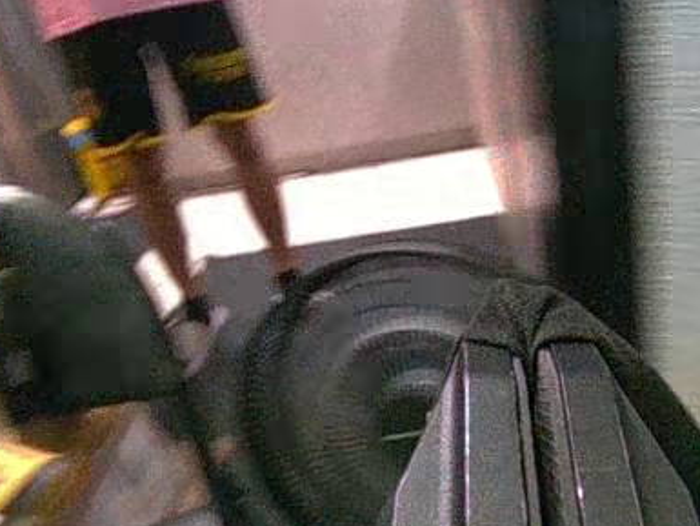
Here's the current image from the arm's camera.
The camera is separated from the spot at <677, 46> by 10 in.
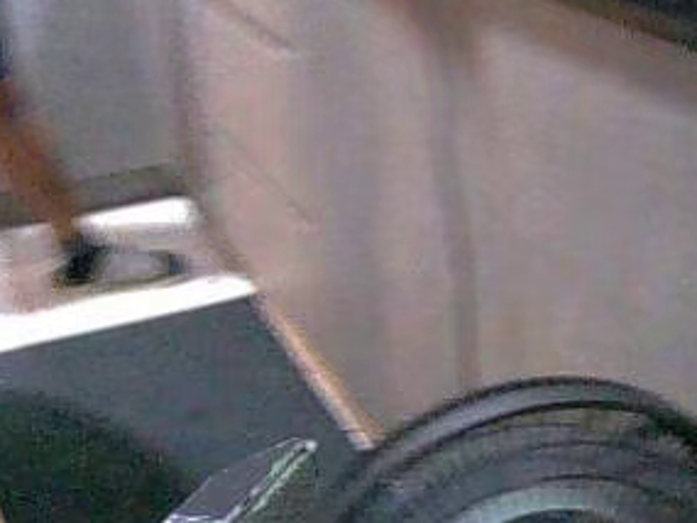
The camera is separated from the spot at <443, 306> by 39 in.
